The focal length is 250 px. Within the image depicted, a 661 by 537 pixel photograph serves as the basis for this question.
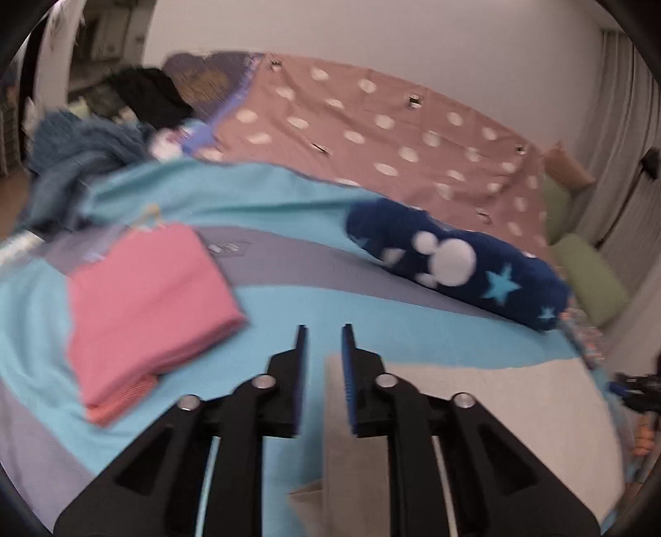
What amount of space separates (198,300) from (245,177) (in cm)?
38.1

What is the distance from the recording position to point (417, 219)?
332 millimetres

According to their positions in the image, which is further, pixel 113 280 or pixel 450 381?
pixel 113 280

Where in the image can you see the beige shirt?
[526, 420]

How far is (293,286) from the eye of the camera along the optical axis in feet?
0.896

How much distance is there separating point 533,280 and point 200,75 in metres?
1.299

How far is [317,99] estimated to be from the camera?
805 mm

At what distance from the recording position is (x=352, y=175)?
24.86 inches

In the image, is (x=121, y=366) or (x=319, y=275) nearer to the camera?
(x=121, y=366)

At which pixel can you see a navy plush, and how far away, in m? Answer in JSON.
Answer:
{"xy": [450, 260], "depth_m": 0.311}

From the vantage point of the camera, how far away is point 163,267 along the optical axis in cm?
26.2

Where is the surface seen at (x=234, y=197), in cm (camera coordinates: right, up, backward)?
(-19.4, 14.7, -48.6)

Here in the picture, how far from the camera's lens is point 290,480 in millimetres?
120

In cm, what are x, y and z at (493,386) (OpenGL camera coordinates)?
(16.6, -11.8, -19.5)

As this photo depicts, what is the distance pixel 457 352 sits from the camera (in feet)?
0.761

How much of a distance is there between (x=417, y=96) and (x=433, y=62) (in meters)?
0.240

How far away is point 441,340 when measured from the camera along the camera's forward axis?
0.239 metres

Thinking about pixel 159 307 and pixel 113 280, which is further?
pixel 113 280

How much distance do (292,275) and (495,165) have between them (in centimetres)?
106.4
